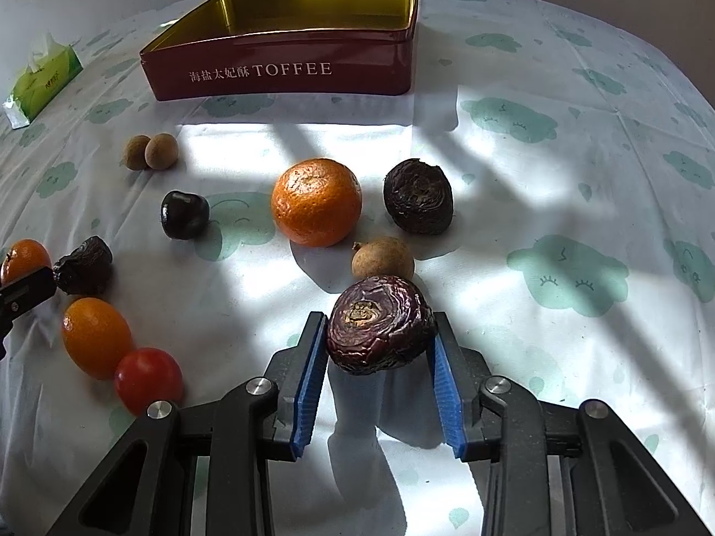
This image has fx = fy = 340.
**Question:** If someone looks at this photo as it is, which side, left or right, should they search for the tomato at x=147, y=374?
[A] right
[B] left
**Answer:** B

**Question:** From the camera's view, which way should the tomato at x=147, y=374 not be slid if it is meant to get closer to the small brown fruit at x=385, y=255 sideways: right or left?
[A] left
[B] right
**Answer:** A

